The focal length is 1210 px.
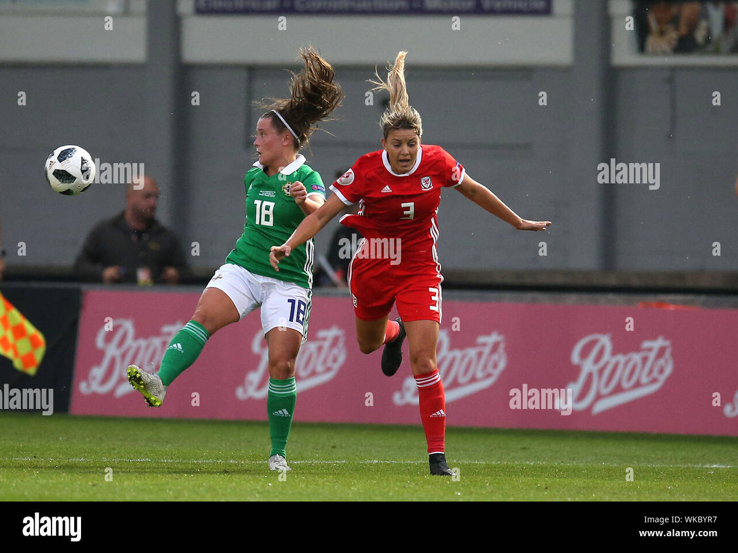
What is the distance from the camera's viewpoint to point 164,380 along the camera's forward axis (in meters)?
6.08

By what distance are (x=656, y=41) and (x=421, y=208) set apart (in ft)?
35.1

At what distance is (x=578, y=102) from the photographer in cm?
1633

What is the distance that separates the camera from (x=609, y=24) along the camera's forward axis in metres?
16.2

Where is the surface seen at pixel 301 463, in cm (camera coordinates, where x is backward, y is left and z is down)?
(-720, 40, 111)

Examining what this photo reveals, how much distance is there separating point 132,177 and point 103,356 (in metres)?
2.58

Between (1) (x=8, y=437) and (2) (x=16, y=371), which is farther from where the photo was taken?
(2) (x=16, y=371)

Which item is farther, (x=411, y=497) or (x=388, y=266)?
(x=388, y=266)

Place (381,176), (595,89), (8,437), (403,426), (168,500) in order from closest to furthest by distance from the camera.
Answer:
(168,500)
(381,176)
(8,437)
(403,426)
(595,89)

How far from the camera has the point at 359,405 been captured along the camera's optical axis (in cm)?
1050

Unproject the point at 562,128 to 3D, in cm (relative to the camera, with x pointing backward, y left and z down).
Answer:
(-1651, -265, -202)

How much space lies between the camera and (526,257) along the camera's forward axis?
16498mm

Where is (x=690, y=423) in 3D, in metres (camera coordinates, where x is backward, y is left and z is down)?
(-10.12, -2.69, 1.23)

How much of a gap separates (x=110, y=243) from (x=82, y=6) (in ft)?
22.4

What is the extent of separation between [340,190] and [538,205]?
10.4 meters

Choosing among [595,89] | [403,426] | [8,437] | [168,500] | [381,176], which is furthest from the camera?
[595,89]

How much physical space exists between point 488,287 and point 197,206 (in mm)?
4628

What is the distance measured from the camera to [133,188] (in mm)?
10892

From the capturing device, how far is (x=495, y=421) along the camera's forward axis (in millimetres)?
10343

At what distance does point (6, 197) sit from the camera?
57.0 ft

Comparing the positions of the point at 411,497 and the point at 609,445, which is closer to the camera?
the point at 411,497

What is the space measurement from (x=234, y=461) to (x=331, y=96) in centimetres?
223

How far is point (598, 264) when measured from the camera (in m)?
16.4
